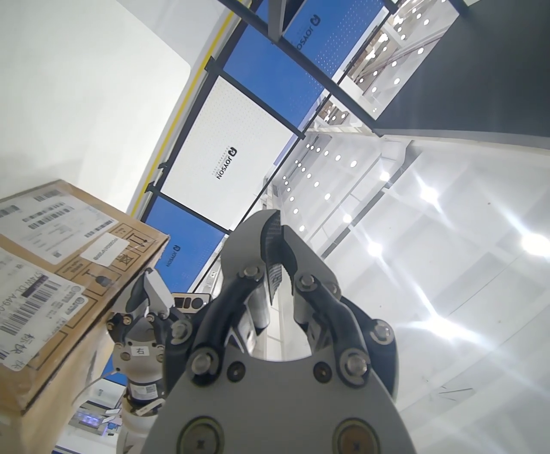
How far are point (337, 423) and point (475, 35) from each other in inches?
23.44

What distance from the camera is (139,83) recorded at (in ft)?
0.99

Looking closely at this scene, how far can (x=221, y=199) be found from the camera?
247.7 cm

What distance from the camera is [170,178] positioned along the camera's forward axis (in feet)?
7.70

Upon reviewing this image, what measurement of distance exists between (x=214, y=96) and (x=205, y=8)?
767mm

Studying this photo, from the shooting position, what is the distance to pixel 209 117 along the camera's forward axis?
212.3 centimetres

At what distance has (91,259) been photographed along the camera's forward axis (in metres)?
0.21

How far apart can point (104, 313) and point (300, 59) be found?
590 mm

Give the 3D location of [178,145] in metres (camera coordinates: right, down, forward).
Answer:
(-1.123, -0.890, 2.217)

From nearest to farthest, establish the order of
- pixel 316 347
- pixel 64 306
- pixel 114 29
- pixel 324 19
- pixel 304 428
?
pixel 304 428
pixel 316 347
pixel 64 306
pixel 114 29
pixel 324 19

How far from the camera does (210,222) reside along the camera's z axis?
2.59m

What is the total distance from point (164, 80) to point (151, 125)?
95mm

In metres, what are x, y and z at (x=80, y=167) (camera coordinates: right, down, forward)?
(-0.302, -0.088, 0.290)

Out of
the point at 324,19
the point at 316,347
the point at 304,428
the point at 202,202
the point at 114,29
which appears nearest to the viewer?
the point at 304,428

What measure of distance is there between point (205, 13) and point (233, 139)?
1.03 metres

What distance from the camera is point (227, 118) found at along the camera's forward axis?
7.006 ft

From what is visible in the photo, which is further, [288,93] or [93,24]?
[288,93]

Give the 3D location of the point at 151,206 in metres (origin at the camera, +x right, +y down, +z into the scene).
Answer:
(-1.589, -0.253, 2.460)

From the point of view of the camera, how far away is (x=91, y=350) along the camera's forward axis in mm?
195

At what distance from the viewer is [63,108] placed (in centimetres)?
21.0

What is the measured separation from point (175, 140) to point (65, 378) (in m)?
2.57

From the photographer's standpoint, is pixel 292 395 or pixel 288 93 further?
pixel 288 93

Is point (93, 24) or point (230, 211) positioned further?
point (230, 211)
